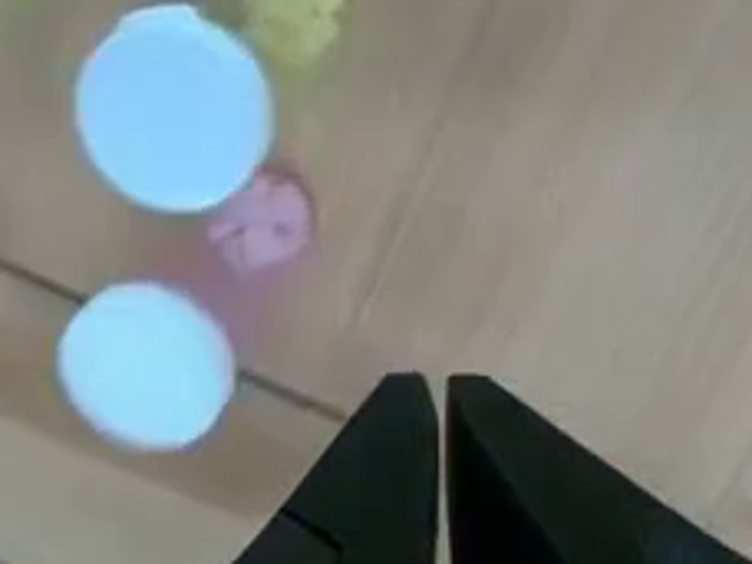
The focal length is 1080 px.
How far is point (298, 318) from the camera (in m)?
0.227
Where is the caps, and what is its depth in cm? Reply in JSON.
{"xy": [169, 100], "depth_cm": 14.2}
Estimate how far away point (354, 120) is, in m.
0.204
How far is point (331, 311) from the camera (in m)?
0.224
